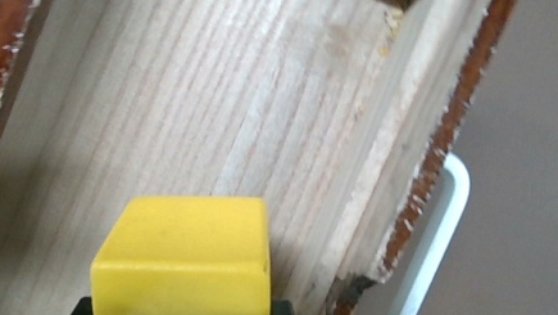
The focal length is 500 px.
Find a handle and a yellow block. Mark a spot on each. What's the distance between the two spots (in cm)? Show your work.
Handle: at (426, 266), depth ≈ 22.7 cm
Yellow block: at (182, 300), depth ≈ 13.5 cm
Difference in the image plane ≈ 10.6 cm
Depth difference = 22.7 - 13.5 = 9.2 cm
Total distance = √(difference in the image plane² + depth difference²) = √(10.6² + 9.2²) = 14.0 cm
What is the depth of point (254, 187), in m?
0.258
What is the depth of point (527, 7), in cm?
36.2
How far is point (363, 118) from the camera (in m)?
0.246
